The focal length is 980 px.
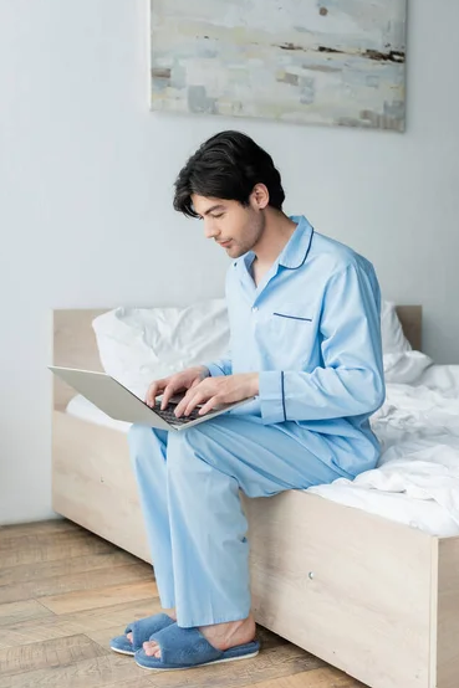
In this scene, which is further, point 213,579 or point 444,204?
point 444,204

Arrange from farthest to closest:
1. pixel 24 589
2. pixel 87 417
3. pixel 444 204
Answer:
pixel 444 204 > pixel 87 417 > pixel 24 589

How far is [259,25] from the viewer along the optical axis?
3274 millimetres

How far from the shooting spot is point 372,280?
196 cm

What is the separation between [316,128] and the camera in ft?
11.3

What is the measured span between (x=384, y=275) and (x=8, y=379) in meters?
1.47

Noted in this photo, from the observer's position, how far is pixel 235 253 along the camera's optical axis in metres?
2.01

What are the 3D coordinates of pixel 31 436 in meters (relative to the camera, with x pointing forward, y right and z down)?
(3.05, -0.61, 0.29)

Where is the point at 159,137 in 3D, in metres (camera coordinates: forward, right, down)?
(3.17, -0.23, -0.67)

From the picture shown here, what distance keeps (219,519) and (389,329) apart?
1665 mm

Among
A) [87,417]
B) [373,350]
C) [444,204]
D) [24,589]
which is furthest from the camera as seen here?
[444,204]

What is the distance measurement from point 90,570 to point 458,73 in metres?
2.41

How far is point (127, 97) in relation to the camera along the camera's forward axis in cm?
311

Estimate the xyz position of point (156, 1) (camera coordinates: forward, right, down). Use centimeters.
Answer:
(309, -23, -108)

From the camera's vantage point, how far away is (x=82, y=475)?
9.39 feet

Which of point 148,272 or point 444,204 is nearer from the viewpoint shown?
point 148,272

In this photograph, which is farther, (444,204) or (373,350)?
(444,204)

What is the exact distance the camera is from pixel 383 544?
1.64m

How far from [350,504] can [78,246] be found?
62.0 inches

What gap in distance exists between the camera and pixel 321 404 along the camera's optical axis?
183 cm

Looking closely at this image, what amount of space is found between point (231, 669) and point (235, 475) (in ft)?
1.20

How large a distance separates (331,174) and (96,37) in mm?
967

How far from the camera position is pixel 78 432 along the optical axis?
288 centimetres
